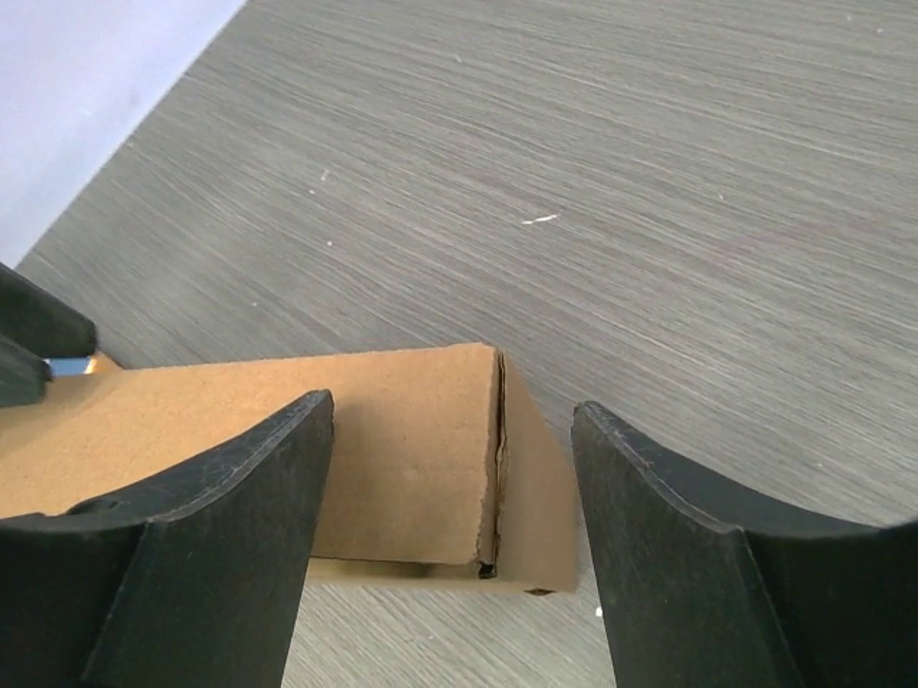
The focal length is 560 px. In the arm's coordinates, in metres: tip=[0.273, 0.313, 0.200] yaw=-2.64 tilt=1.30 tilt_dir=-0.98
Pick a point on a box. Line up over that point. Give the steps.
Box: at (451, 488)
Spot straight below the gripper: (450, 411)
Error right in the picture ≈ 0.002 m
Error up in the picture ≈ -0.021 m
Picture right, in the arm's axes = (cos(yaw), sin(yaw)) = (cos(-2.64), sin(-2.64)) = (-0.877, -0.481)
Picture up, in the arm's axes = (-sin(yaw), cos(yaw)) = (0.481, -0.877)
Move = error right × picture right + error up × picture up = 0.002 × (-0.877, -0.481) + (-0.021) × (0.481, -0.877) = (-0.012, 0.017) m
Target = tip + move = (0.273, 0.313) + (-0.012, 0.017) = (0.261, 0.330) m
Length of the move = √((-0.012)² + 0.017²) = 0.021 m
Lined up before the move (within 0.02 m)? 0.021 ≥ 0.02, so no
